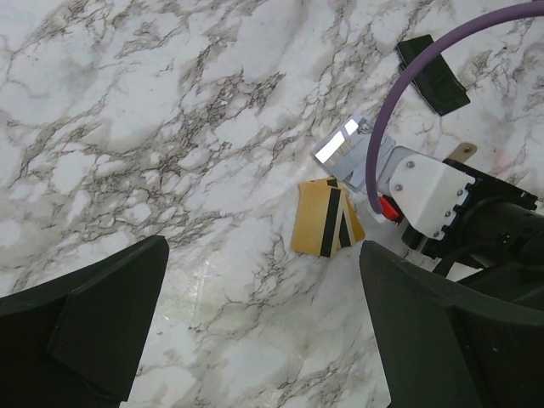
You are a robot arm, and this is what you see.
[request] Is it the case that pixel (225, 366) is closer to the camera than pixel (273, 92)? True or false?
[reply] True
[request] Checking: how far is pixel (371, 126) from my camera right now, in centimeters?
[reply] 43.2 centimetres
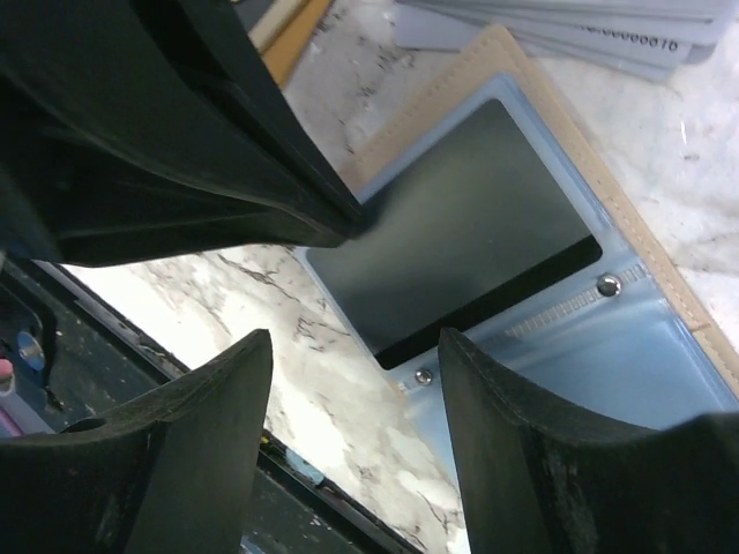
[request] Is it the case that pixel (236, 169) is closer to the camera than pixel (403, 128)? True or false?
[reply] True
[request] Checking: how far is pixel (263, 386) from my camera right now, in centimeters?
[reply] 13.4 centimetres
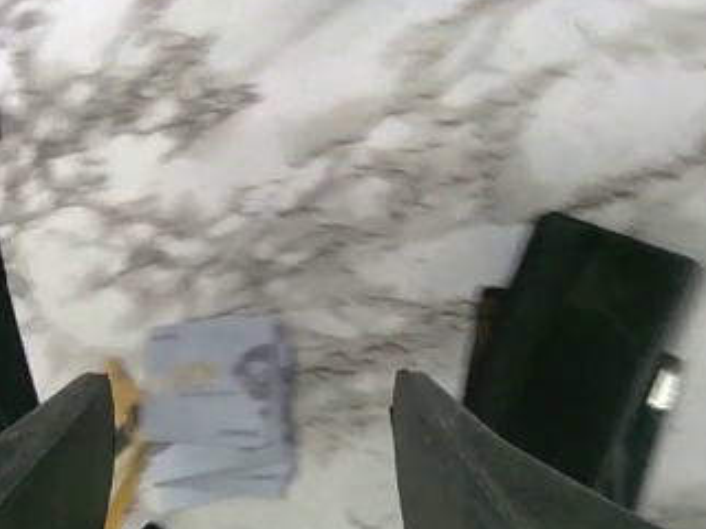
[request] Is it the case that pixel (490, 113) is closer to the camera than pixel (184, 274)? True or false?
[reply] True
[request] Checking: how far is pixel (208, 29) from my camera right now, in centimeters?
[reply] 43.6 centimetres
